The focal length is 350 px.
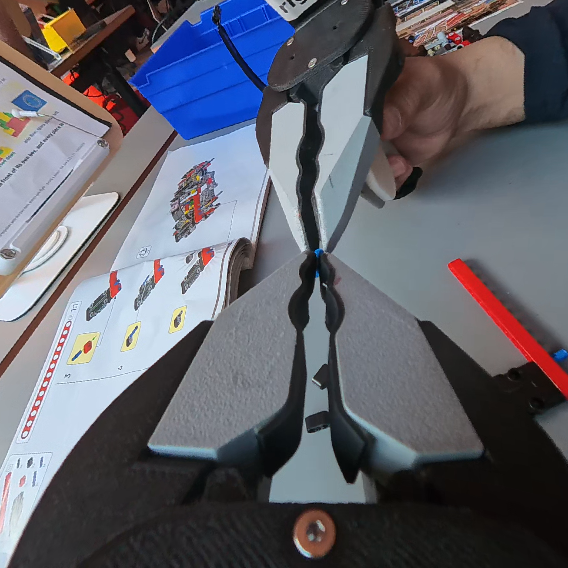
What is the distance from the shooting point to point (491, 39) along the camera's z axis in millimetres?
230

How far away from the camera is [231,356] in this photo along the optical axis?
0.280ft

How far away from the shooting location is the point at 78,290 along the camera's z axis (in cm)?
37.6

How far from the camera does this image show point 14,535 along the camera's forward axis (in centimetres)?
25.6

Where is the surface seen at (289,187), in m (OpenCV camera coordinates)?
(0.004, -0.047, 0.175)

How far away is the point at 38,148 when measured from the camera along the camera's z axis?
0.454 meters

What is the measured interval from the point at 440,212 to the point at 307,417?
7.10 inches

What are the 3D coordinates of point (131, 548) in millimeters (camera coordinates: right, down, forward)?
(-20, 36, 50)

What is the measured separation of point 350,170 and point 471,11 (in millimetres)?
452

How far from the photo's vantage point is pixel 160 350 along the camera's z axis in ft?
0.923

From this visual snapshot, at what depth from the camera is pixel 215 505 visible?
0.176 ft

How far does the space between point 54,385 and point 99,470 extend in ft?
1.010

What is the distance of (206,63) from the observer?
0.456 meters

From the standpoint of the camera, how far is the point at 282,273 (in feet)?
0.383

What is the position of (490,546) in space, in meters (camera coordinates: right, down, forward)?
(0.029, 0.036, 0.045)

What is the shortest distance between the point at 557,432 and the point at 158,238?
0.396 metres
